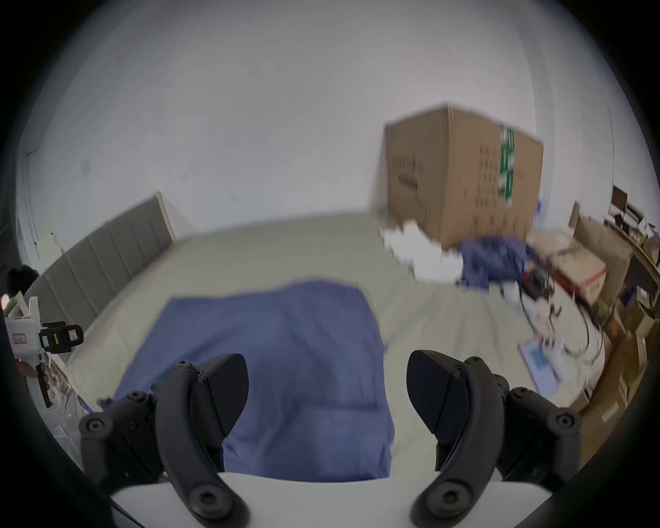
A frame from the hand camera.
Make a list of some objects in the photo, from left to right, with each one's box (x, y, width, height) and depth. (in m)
1. blue cloth: [114, 281, 280, 201], 0.274 m
2. white cloth: [380, 220, 83, 63], 0.558 m
3. brown cardboard box: [385, 105, 158, 144], 0.470 m

